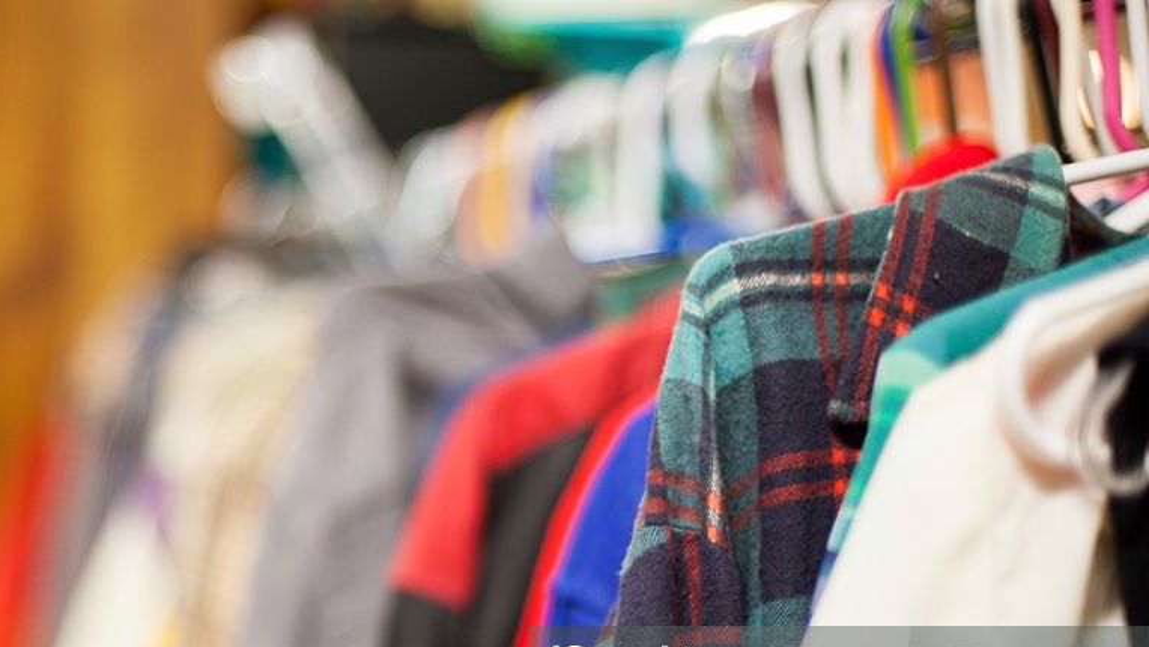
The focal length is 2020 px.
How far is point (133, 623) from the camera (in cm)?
146.5
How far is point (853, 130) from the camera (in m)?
1.09
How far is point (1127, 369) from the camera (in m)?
0.83
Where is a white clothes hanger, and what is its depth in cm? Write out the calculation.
Position in the image: (639, 154)
Opposite edges: (633, 250), (648, 57)
Size in the image = sqrt((648 - 633)^2 + (250 - 57)^2) = 194 px
Actual size ≈ 12.7 cm
Distance = focal length * actual size / size in the image = 2020 * 12.7 / 194 = 132.2 cm
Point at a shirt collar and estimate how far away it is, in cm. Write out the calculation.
Position in the image: (961, 255)
Opposite edges: (829, 402), (1061, 175)
Size in the image = sqrt((1061 - 829)^2 + (402 - 175)^2) = 325 px
Actual size ≈ 14.3 cm
Distance = focal length * actual size / size in the image = 2020 * 14.3 / 325 = 88.9 cm
